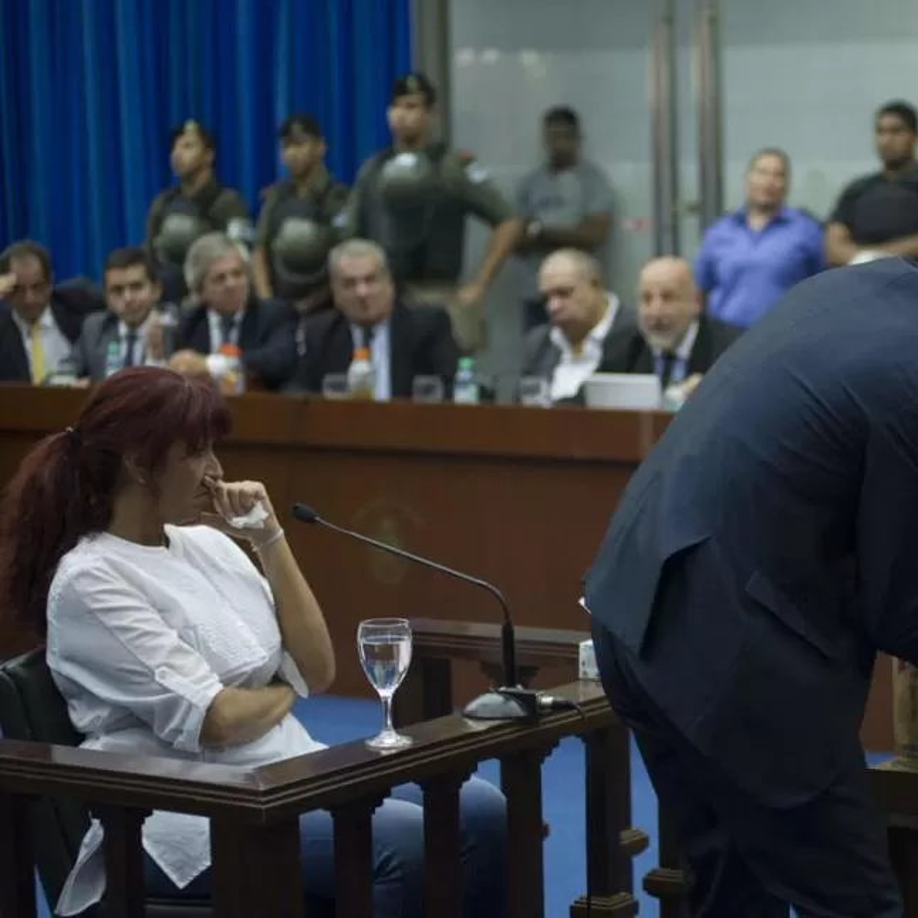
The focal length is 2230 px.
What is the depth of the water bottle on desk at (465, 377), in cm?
588.7
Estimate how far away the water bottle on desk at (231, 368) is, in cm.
624.6
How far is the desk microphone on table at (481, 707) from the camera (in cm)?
266.8
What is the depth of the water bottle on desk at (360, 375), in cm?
605.9
